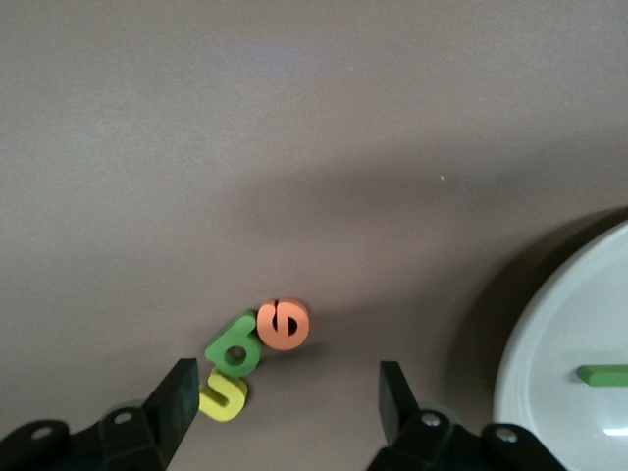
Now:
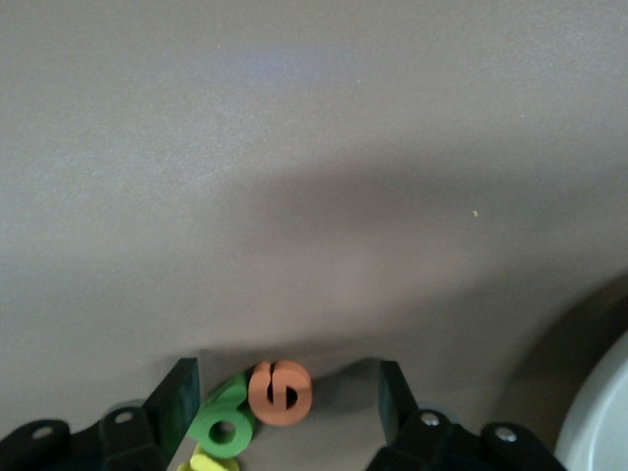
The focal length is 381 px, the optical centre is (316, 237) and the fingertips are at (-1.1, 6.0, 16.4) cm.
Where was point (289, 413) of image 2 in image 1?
[291, 339]
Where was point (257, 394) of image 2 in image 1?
[264, 324]
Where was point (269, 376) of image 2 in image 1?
[274, 308]
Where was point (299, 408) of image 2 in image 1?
[299, 335]
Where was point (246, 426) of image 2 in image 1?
[255, 350]
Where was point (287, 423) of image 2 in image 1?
[288, 347]
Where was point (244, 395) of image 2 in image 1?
[254, 325]
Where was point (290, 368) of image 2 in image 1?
[291, 302]
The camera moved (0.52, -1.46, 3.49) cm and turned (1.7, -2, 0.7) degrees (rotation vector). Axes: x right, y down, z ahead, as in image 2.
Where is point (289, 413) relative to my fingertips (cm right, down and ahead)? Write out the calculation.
Match in image 1: (291, 339)
Lens distortion: small
Without the rotation = (291, 339) rotated by (-1.7, 2, -0.7) degrees = (306, 351)
Disparity in y = 351 - 413 = -62 px
Pixels from centre = 351 - 237 = 114 px
Depth = (focal length * move down - pixels from centre * move ahead) / disparity = (381 * (-1.46) - 114 * 3.49) / (-62) = (-556.26 - 397.86) / (-62) = -954.12 / (-62) = 15.4 cm
Right of the camera = (x - centre x) * depth / focal length = (289 - 316) * 15.4 / 381 = -1.1 cm
Down from the camera = (y - centre y) * depth / focal length = (413 - 237) * 15.4 / 381 = 7.1 cm
From the fingertips = (right, down, depth) - fingertips = (-1.1, 7.1, 15.4) - (-1.1, 6.0, 16.4) = (0.0, 1.1, -1.0) cm
Between the fingers? maybe
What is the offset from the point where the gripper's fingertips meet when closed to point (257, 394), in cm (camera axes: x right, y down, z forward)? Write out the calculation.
Match in image 1: (264, 324)
Lens distortion: small
Without the rotation = (264, 324) rotated by (-1.7, 2, -0.7) degrees = (278, 336)
Disparity in y = 336 - 394 = -58 px
Pixels from centre = 336 - 237 = 99 px
Depth = (focal length * move down - pixels from centre * move ahead) / disparity = (381 * (-1.46) - 99 * 3.49) / (-58) = (-556.26 - 345.51) / (-58) = -901.77 / (-58) = 15.5 cm
Right of the camera = (x - centre x) * depth / focal length = (257 - 316) * 15.5 / 381 = -2.4 cm
Down from the camera = (y - centre y) * depth / focal length = (394 - 237) * 15.5 / 381 = 6.4 cm
From the fingertips = (right, down, depth) - fingertips = (-2.4, 6.4, 15.5) - (-1.1, 6.0, 16.4) = (-1.3, 0.4, -0.9) cm
Between the fingers? yes
